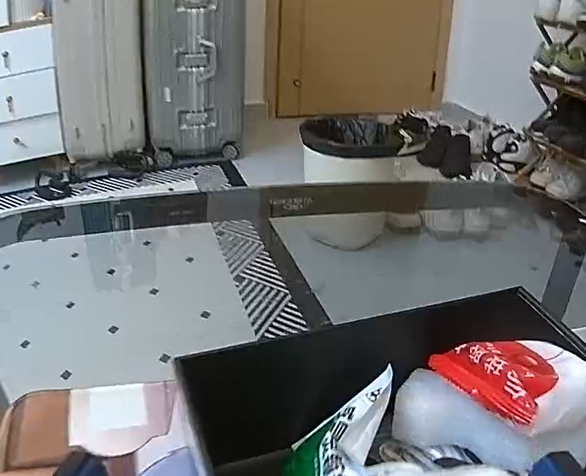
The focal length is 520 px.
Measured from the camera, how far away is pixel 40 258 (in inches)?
16.18

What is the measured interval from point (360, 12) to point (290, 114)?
601mm

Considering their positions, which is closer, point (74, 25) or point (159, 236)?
point (159, 236)

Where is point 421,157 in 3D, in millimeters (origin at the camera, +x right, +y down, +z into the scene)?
(488, -319, 1950)

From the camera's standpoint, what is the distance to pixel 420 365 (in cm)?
24.2

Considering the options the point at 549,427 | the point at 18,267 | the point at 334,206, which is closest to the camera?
the point at 549,427

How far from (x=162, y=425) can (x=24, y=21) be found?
5.596 ft

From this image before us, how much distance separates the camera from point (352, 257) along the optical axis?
1.468 feet

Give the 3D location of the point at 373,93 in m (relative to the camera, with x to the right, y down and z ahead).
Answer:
(0.395, -0.731, 2.525)

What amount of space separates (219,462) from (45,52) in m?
1.719

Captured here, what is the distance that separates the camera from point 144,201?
519 mm

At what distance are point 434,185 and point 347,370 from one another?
1.355ft

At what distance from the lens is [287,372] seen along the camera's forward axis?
0.708ft

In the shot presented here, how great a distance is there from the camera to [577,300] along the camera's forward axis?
0.381 m

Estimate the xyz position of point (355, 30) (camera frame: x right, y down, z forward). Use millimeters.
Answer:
(282, -997, 2331)

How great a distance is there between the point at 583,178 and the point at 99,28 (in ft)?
5.658

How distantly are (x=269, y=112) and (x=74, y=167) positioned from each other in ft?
3.244

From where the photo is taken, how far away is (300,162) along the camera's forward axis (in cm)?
192.5

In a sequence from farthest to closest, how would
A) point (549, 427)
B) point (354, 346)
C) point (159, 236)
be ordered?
1. point (159, 236)
2. point (354, 346)
3. point (549, 427)

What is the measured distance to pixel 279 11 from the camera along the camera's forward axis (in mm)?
2185

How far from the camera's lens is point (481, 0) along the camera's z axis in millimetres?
2200

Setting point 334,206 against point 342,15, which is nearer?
point 334,206

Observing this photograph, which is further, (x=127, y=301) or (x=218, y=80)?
(x=218, y=80)
